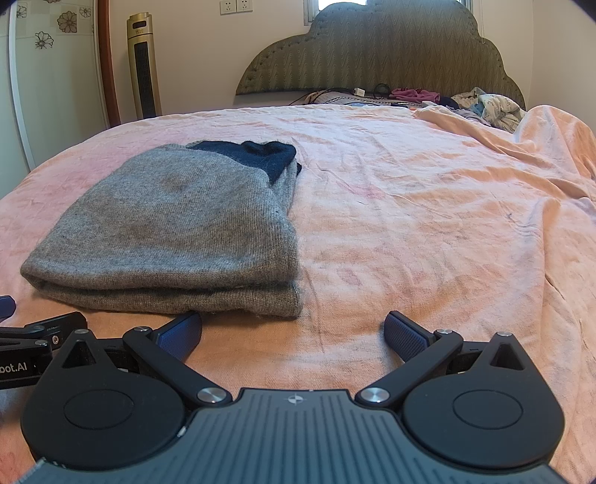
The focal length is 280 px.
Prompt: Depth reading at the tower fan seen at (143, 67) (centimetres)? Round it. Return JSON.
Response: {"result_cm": 96}

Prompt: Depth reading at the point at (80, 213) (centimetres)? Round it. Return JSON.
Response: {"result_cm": 18}

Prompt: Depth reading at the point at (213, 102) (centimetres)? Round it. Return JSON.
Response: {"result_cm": 132}

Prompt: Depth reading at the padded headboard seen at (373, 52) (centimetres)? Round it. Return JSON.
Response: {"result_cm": 121}

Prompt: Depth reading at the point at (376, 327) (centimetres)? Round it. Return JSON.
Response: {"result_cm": 14}

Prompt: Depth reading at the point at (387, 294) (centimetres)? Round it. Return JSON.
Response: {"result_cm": 16}

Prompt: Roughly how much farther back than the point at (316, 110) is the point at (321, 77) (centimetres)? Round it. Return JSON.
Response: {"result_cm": 61}

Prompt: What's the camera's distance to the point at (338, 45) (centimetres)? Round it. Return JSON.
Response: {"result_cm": 118}

